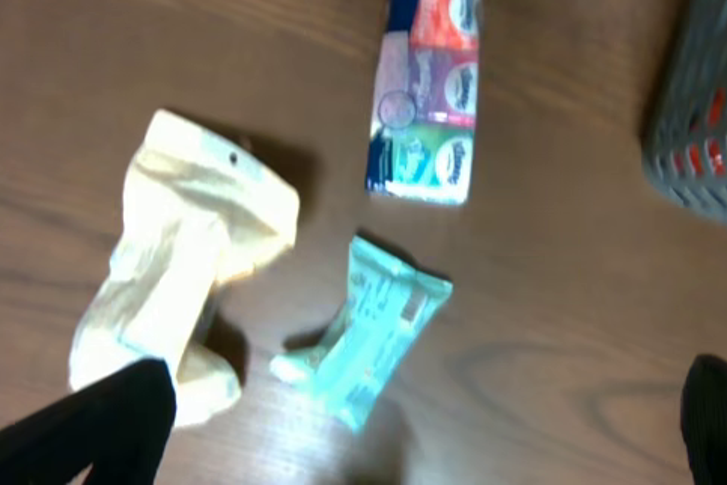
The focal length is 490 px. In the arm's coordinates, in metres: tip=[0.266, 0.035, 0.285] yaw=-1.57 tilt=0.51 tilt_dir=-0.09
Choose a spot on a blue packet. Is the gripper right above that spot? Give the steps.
Blue packet: at (337, 371)
Spot straight below the gripper: (383, 279)
Offset right in the image ≈ -0.032 m
Offset up in the image ≈ -0.066 m
Image right, in the arm's axes = (cos(yaw), sin(yaw)) = (cos(-1.57), sin(-1.57)) = (0.001, -1.000)
Image up, in the arm's axes = (-sin(yaw), cos(yaw)) = (1.000, 0.001)
Move = offset right · image right + offset up · image up = -0.032 · (0.001, -1.000) + (-0.066) · (1.000, 0.001) = (-0.066, 0.032) m
Goal = tip + move = (0.266, 0.035) + (-0.066, 0.032) = (0.200, 0.067) m
Distance to move = √((-0.066)² + 0.032²) = 0.073 m
Lined up (within 0.02 m)? 0.073 ≥ 0.02, so no
